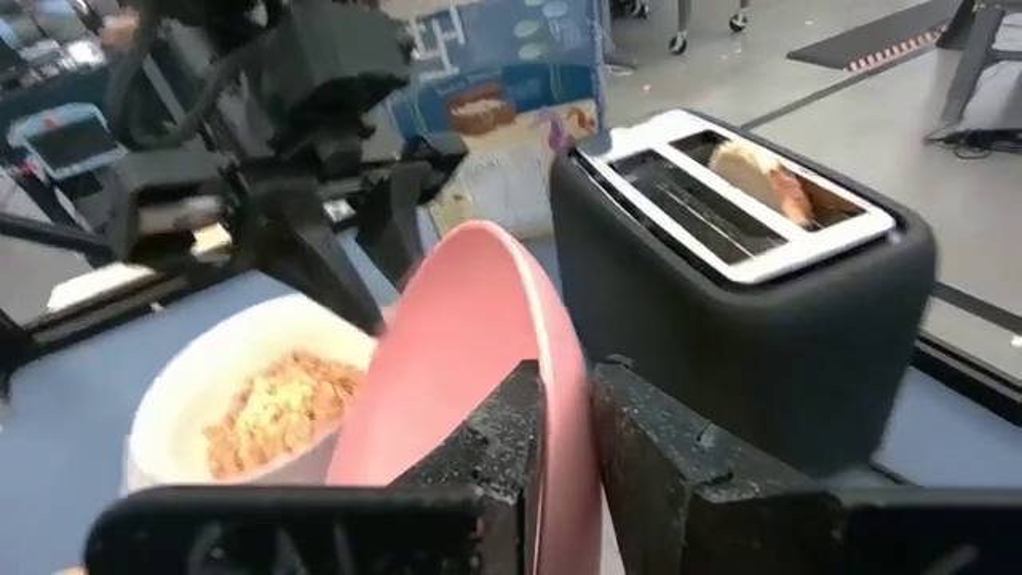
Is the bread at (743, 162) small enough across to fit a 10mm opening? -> No.
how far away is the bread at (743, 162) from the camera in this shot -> Approx. 11.5in.
